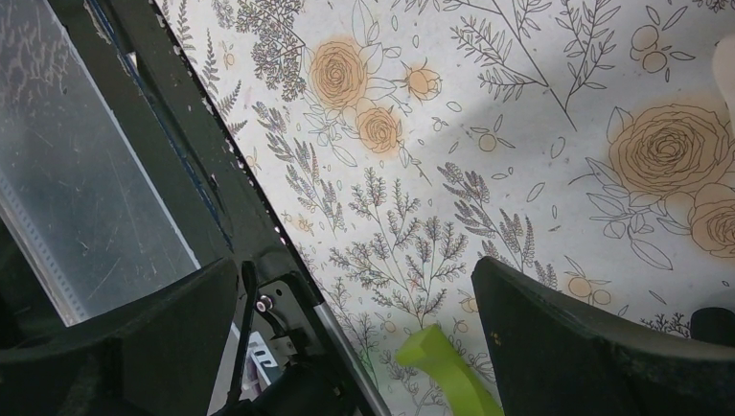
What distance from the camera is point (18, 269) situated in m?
0.690

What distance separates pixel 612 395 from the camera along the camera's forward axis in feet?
0.228

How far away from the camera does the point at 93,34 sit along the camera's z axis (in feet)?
1.165

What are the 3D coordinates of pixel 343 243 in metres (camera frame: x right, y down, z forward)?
(-0.017, 0.025, 0.292)

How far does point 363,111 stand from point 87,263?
47.9 centimetres

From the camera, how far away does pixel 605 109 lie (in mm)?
186

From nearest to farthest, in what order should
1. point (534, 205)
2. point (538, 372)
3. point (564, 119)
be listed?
point (538, 372) → point (564, 119) → point (534, 205)

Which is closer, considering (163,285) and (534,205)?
(534,205)

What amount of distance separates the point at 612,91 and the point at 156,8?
1.027ft

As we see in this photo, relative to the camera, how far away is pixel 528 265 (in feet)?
0.747

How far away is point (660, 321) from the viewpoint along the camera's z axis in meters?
0.203

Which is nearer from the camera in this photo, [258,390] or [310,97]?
[310,97]

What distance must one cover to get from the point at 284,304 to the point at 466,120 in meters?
0.207

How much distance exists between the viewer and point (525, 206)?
0.218m

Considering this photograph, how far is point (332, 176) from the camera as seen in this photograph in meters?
0.277

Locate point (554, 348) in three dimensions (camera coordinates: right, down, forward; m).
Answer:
(0.041, 0.031, 0.090)

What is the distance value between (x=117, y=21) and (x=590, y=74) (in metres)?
0.355

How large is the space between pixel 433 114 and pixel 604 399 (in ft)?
0.580

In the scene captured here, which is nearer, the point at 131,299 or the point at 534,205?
the point at 534,205

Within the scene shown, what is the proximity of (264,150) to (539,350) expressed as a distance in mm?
247

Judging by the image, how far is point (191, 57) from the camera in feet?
1.013

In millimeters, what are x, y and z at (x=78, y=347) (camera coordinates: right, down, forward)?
(-50, 24, 69)

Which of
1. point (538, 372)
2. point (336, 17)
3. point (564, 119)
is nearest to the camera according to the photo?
point (538, 372)
